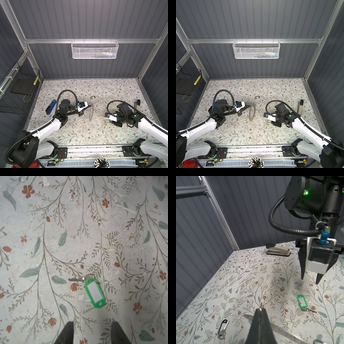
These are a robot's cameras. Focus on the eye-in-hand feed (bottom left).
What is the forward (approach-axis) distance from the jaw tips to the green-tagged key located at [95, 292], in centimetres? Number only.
7.9
